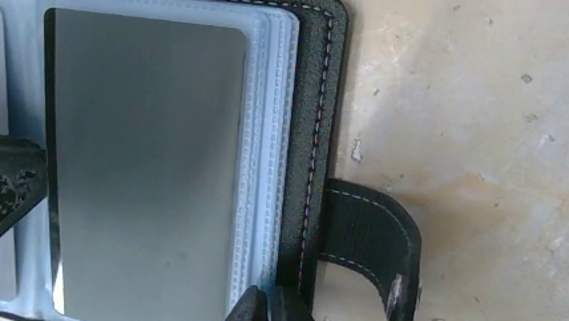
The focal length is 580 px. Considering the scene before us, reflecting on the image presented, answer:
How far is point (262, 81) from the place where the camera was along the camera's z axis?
0.134 meters

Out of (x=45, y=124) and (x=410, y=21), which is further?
(x=45, y=124)

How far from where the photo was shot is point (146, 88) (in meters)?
0.143

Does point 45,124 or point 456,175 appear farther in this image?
point 45,124

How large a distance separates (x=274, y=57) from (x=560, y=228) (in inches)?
2.95

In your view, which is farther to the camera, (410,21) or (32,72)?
(32,72)

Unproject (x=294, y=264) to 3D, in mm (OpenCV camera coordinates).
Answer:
(2, 26, 142)

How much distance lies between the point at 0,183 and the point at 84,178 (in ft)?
0.066

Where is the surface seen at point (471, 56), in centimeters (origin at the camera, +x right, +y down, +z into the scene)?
(4.1, -2.2, 12.7)

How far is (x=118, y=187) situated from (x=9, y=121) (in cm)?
3.6

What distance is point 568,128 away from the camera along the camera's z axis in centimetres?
12.4

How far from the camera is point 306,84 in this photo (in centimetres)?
13.4

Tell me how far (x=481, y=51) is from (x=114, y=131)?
0.090 metres

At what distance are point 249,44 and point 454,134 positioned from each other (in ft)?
0.166

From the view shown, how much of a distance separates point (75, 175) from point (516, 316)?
0.118m

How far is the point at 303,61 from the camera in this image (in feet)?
0.438

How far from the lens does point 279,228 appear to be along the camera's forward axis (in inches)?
5.54

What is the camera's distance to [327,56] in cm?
13.3

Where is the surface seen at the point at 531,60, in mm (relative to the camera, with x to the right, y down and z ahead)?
(52, -21, 124)

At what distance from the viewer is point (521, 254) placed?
0.131 metres

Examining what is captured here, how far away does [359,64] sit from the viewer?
135 mm
